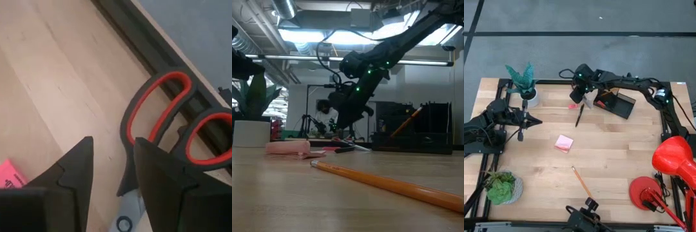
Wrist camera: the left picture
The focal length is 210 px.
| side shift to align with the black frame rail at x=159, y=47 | 42 millimeters to the right. |
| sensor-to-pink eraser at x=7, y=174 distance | 161 millimeters. |
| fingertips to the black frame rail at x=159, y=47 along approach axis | 82 millimeters. |
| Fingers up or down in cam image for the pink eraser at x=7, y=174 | Down. |
